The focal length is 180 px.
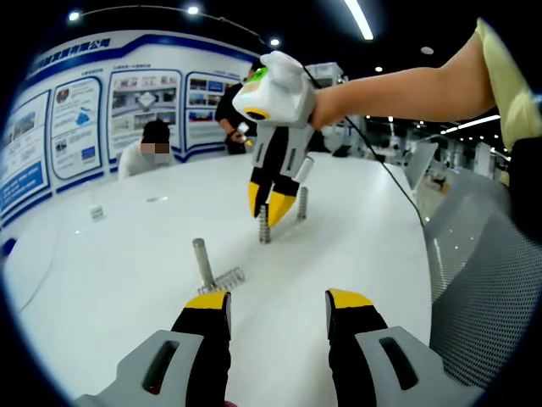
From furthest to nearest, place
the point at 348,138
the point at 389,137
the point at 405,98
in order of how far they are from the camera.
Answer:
the point at 389,137
the point at 348,138
the point at 405,98

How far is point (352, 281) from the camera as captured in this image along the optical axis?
0.596ft

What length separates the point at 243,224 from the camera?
12.10 inches

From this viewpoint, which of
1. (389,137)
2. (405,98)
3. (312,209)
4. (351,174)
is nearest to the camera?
(405,98)

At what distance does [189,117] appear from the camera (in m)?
1.906

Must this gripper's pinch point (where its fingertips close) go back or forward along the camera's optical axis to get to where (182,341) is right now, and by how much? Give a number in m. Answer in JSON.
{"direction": "back", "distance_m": 0.065}

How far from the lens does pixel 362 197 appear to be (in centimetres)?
45.8

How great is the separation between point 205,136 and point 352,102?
7.929 ft

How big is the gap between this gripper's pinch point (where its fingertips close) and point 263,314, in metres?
0.052

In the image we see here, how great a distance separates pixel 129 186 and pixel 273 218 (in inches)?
26.44

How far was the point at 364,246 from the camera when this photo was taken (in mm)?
247

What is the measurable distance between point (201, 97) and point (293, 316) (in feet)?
8.457

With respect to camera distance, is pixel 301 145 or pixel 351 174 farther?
pixel 351 174

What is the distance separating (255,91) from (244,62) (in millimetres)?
3075

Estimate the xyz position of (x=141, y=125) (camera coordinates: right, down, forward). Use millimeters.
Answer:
(-1498, -931, 1439)

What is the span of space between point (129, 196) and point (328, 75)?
2491 millimetres

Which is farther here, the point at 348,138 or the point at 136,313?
the point at 348,138

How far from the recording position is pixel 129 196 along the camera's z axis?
0.442 meters

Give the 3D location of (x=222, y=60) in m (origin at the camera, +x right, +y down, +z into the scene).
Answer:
(-0.766, -2.161, 1.889)

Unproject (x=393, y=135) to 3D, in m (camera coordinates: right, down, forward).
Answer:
(3.292, -2.020, 3.883)

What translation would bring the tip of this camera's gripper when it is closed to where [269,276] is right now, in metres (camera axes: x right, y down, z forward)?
(-0.009, 0.019, 0.078)

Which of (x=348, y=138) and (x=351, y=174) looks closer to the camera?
(x=351, y=174)

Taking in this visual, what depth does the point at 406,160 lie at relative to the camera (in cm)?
382.9

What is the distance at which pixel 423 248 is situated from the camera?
22.8 cm

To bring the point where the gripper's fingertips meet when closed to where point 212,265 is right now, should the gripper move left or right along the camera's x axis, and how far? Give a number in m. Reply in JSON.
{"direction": "left", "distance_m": 0.080}

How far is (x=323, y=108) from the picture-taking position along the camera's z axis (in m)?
0.190

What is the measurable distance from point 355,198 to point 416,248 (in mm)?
238
